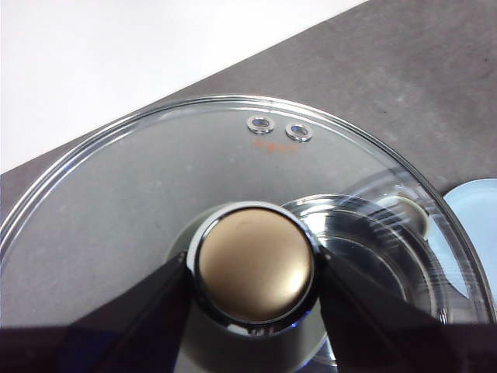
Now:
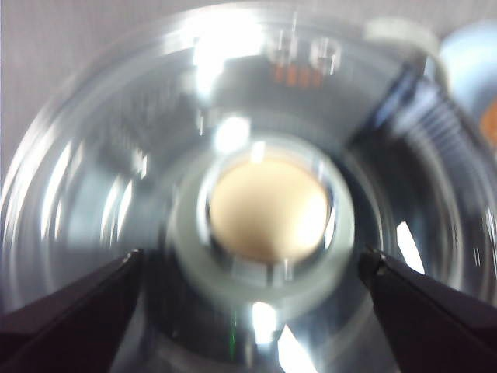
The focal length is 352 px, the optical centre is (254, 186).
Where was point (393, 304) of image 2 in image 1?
on the gripper
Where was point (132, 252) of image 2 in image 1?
on the gripper
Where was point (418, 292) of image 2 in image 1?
on the gripper
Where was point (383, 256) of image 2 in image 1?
on the gripper
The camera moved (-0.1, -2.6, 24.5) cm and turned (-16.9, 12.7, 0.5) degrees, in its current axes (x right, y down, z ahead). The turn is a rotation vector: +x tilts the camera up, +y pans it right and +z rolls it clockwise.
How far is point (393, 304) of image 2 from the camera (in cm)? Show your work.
In image 1: it moves with the camera, so can't triangulate
Estimated depth ≈ 11.1 cm
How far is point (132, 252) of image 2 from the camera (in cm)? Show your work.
In image 1: it moves with the camera, so can't triangulate
Estimated depth ≈ 12.4 cm
